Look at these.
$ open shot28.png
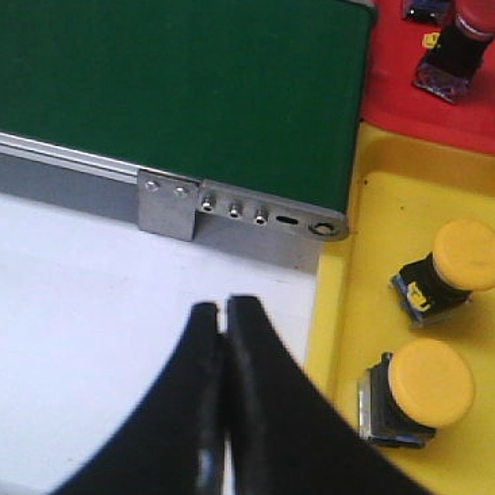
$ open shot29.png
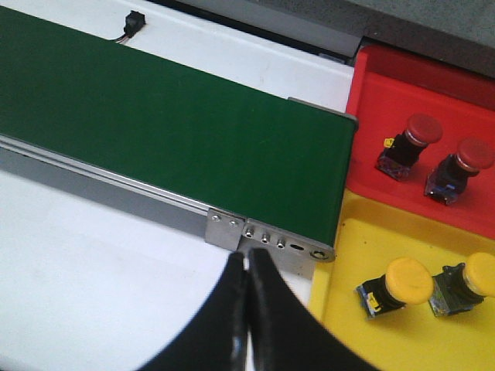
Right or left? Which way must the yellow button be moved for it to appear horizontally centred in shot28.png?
Left.
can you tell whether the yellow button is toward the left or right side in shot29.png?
Right.
